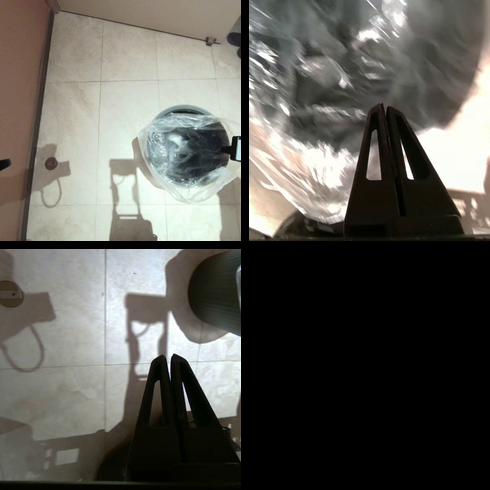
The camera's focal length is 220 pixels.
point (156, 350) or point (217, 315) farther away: point (156, 350)
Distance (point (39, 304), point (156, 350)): 34.2 cm
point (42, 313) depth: 57.5 cm
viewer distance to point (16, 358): 59.8 cm
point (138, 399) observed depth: 71.3 cm
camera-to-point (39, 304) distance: 56.7 cm
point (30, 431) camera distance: 67.2 cm
